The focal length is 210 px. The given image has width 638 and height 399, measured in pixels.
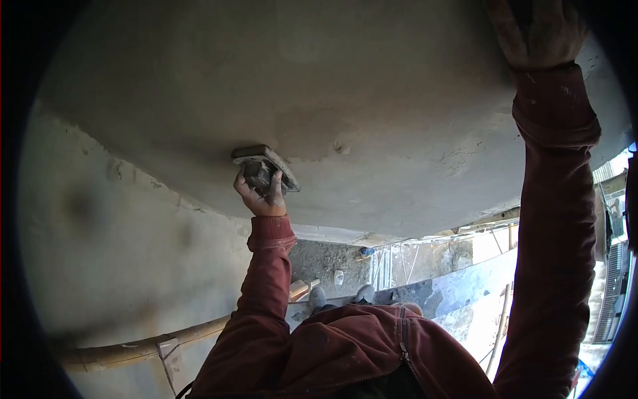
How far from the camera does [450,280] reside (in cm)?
122.1

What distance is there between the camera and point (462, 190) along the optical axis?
380 millimetres

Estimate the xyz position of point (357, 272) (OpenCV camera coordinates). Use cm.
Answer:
(30.5, 75.3, 214.9)

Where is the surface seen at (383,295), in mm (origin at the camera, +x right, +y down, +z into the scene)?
(352, 589, 1191)

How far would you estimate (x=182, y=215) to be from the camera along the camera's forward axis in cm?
64.6

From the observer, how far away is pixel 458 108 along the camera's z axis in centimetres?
17.6

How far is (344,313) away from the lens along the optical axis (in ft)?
1.185

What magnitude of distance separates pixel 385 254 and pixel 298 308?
9.109ft

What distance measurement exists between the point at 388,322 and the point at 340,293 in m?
1.982

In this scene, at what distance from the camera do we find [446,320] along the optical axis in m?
5.000

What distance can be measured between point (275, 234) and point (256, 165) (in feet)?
0.426

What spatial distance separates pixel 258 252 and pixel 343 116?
27.8 centimetres

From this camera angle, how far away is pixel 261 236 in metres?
0.361

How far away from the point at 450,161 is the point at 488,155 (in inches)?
2.69

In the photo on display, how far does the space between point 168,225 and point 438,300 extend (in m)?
1.611

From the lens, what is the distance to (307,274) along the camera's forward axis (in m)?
2.111

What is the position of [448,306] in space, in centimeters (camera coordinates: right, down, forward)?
(87.2, 74.8, 117.2)

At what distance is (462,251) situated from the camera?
5.342 m

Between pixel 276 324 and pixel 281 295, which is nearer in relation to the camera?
pixel 276 324
